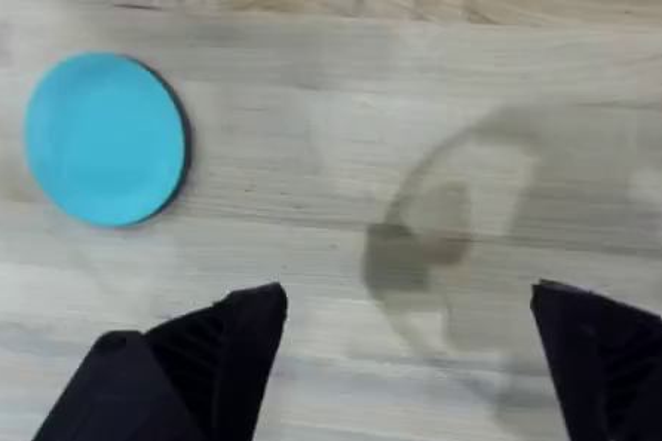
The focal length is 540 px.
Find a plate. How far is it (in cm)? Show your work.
Position in the image: (106, 140)
Edge pixels: (106, 52), (106, 224)
Apparent size = 224 − 52 = 172 px
True size ≈ 11.5 cm
Depth = focal length × true size / apparent size = 540 × 11.5 / 172 = 36.1 cm
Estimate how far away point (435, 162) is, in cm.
35.2
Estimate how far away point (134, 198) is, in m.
0.37
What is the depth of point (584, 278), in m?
0.35
